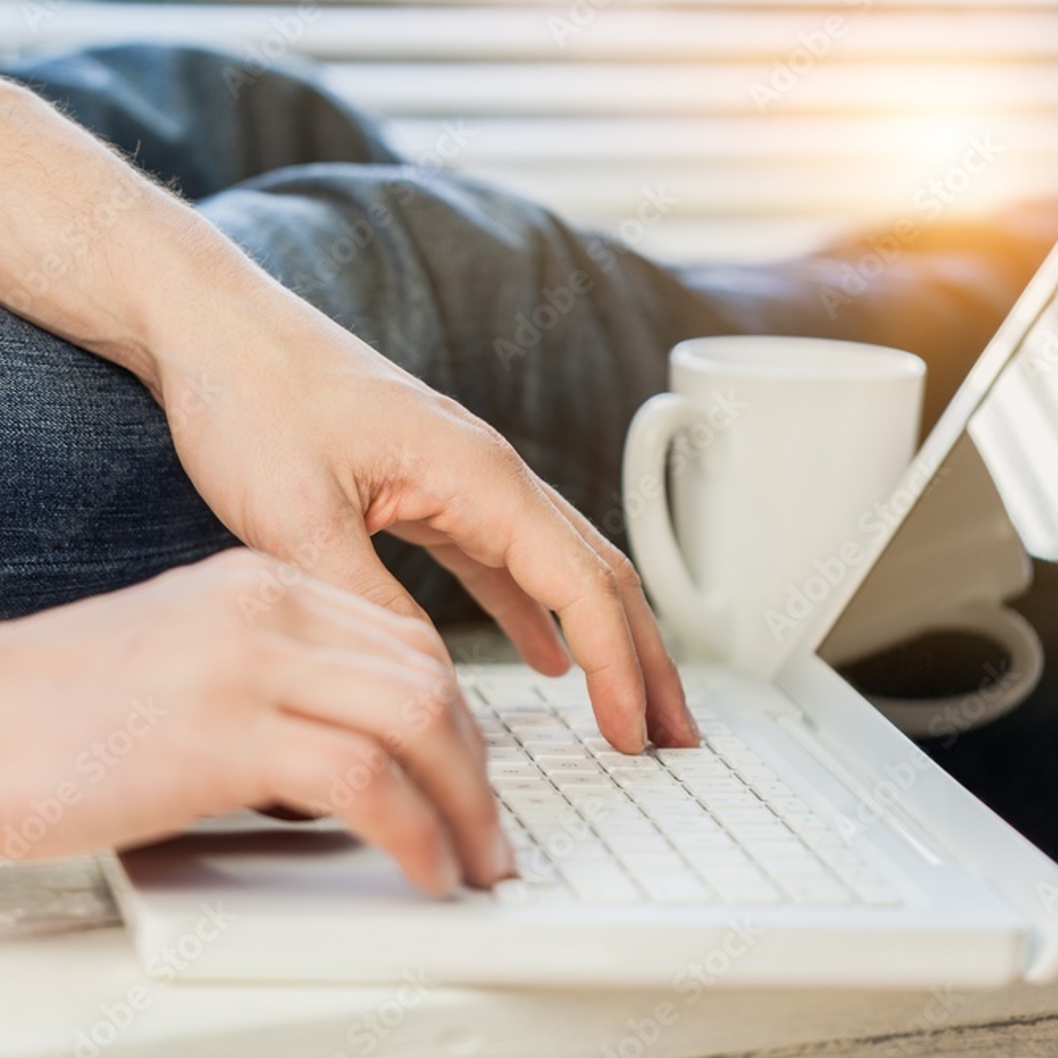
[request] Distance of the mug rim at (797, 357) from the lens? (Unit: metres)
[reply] Roughly 0.771 metres.
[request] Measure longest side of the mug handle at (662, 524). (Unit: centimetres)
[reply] Somewhere around 7.8 centimetres.
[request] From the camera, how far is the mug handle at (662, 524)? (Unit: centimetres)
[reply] 73.9 centimetres from the camera.
